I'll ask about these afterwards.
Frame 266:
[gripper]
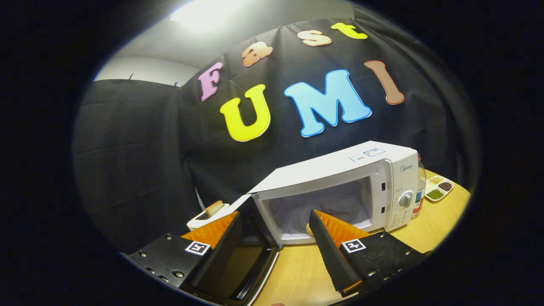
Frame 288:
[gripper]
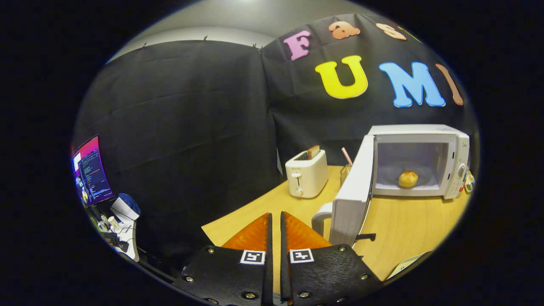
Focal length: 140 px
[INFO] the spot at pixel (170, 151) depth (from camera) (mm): 585
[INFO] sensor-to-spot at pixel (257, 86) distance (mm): 898
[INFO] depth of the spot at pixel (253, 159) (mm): 935
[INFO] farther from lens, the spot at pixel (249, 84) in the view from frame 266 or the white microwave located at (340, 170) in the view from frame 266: spot at pixel (249, 84) in the view from frame 266
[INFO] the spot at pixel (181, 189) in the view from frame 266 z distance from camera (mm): 770
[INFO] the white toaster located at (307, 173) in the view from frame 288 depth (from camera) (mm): 472
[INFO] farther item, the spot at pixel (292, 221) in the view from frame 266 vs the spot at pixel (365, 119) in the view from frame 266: spot at pixel (365, 119) in the view from frame 266
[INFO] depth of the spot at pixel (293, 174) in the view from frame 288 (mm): 497
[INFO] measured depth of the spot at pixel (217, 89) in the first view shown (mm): 753
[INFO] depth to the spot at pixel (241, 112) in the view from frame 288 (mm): 844
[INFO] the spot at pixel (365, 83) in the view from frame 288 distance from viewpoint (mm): 524
